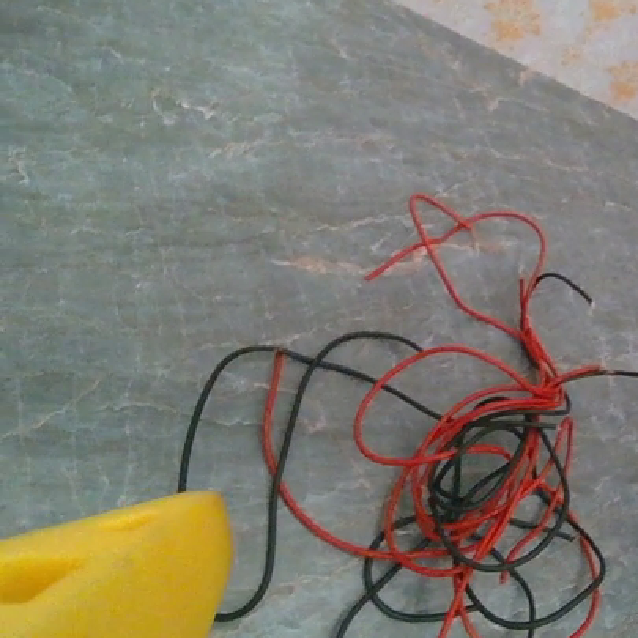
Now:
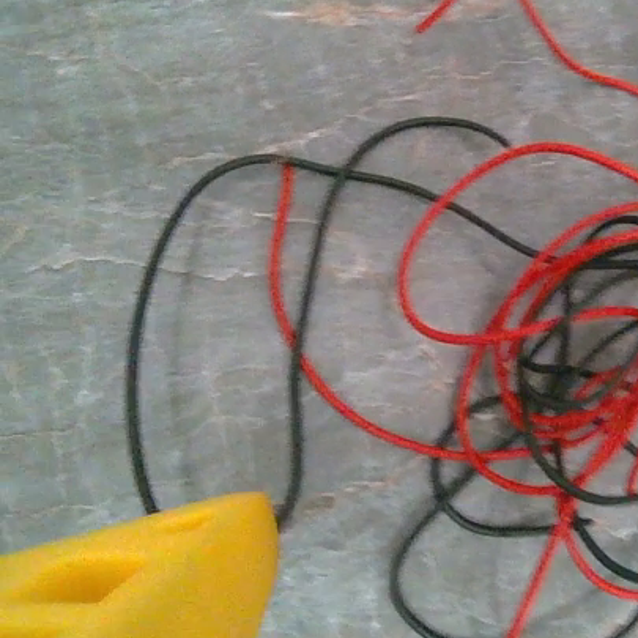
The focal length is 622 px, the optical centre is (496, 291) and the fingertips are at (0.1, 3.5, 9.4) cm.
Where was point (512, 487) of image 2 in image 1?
[424, 571]
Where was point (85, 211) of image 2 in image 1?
[141, 373]
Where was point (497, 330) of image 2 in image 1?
[418, 457]
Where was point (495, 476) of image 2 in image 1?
[412, 565]
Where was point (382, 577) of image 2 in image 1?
out of view
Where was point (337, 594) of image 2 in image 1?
out of view
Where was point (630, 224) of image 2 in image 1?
[499, 400]
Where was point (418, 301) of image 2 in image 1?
[365, 439]
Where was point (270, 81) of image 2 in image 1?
[270, 301]
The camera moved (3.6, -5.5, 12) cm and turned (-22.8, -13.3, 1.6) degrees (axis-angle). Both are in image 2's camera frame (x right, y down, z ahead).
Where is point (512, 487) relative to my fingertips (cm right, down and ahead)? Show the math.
Match in image 1: (424, 571)
Lens distortion: small
Without the rotation = (424, 571) rotated by (22.8, 13.3, -1.6) degrees = (575, 306)
Parallax in y = 306 - 487 = -181 px
Pixels from centre = 306 - 291 = 15 px
Depth = (focal length × move down - pixels from centre × move ahead) / parallax = (622 × (-5.5) - 15 × 12) / (-181) = (-3421 - 180) / (-181) = -3601 / (-181) = 19.9 cm
Right of the camera = (x - centre x) × depth / focal length = (512 - 496) × 19.9 / 622 = 0.5 cm
Down from the camera = (y - centre y) × depth / focal length = (487 - 291) × 19.9 / 622 = 6.3 cm
Offset = (right, down, depth) - fingertips = (0.5, 6.3, 19.9) - (0.1, 3.5, 9.4) = (0.4, 2.8, 10.5) cm
If I closed now, would that point be between the fingertips? no
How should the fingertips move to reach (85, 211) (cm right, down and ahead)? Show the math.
Match in image 1: (141, 373)
Lens distortion: small
Without the rotation = (141, 373) rotated by (22.8, 13.3, -1.6) degrees = (307, 132)
Parallax in x = 307 - 85 = 222 px
Pixels from centre = 307 - 496 = -189 px
Depth = (focal length × move right - pixels from centre × move ahead) / parallax = (622 × 3.6 - (-189) × 12) / 222 = (2239.2 - (-2268)) / 222 = 4507.2 / 222 = 20.3 cm
Right of the camera ≈ -13.6 cm
Down from the camera ≈ -2.6 cm
Offset = (right, down, depth) - fingertips = (-13.6, -2.6, 20.3) - (0.1, 3.5, 9.4) = (-13.7, -6.1, 10.9) cm
If I closed now, would that point be between the fingertips? no
